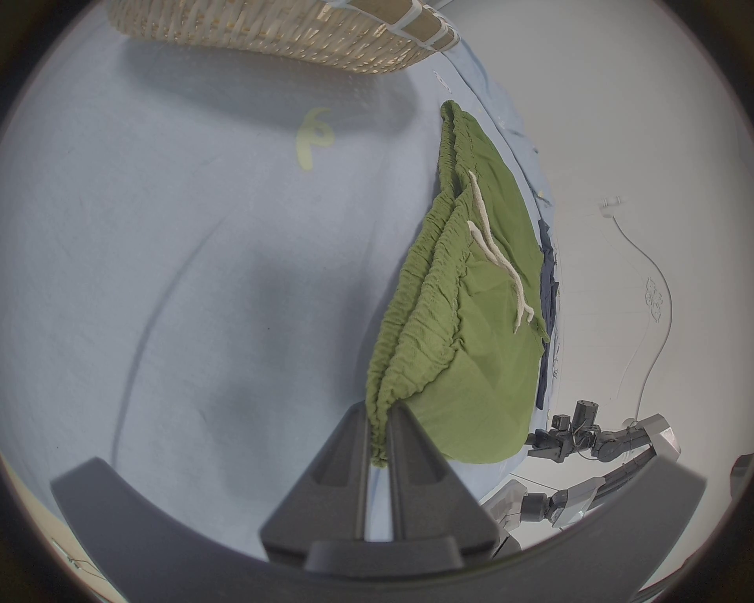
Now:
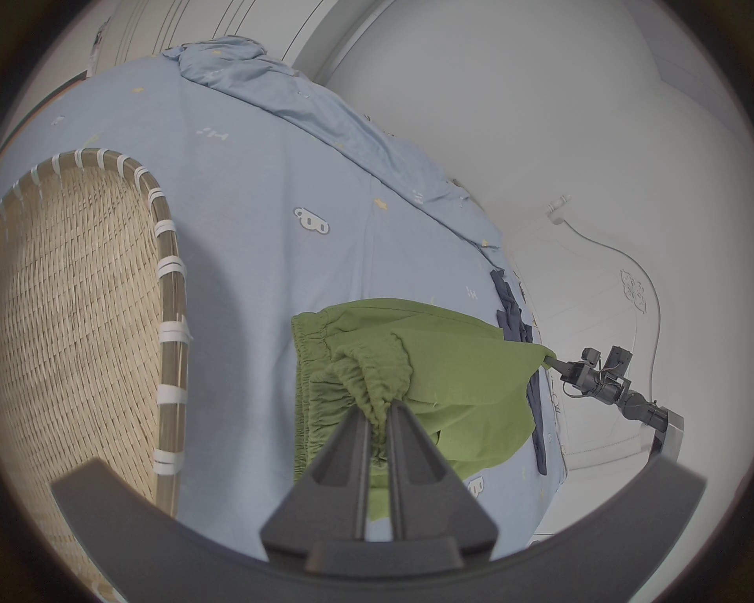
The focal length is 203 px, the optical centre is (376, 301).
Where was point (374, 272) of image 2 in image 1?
hidden
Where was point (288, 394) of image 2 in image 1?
[435, 132]
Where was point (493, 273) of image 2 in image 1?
[540, 222]
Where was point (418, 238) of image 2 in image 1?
[498, 146]
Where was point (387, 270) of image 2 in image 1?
hidden
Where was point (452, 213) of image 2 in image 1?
[523, 152]
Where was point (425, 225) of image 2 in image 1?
[503, 145]
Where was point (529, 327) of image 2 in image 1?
[557, 284]
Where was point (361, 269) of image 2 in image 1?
hidden
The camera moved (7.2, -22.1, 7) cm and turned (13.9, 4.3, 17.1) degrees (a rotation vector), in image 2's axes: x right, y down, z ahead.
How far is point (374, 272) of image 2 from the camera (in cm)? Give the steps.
Match in image 1: hidden, so can't triangulate
Depth by eye ~ 28.4 cm
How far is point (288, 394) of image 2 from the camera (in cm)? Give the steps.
Match in image 1: (435, 132)
Lens distortion: too large to triangulate
Depth by eye ~ 14.9 cm
